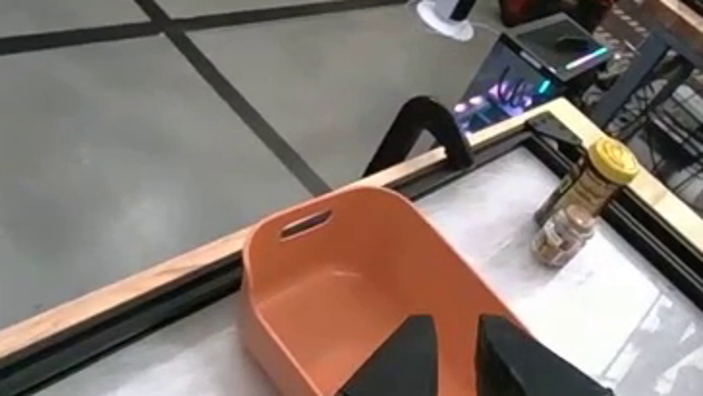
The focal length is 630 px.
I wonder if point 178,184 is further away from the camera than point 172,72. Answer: Nope
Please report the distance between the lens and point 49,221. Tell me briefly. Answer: The estimated depth of point 49,221 from the camera is 4.8 feet.
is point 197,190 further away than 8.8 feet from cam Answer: Nope
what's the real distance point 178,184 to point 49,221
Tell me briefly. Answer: As the crow flies, point 178,184 to point 49,221 is 1.1 feet.
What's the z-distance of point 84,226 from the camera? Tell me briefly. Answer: The camera is separated from point 84,226 by 4.8 feet.
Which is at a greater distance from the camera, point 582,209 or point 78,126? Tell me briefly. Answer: Between point 582,209 and point 78,126, the more distant from the lens is point 78,126.
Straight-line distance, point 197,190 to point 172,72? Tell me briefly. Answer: A string stretched from point 197,190 to point 172,72 would measure 1.6 feet.
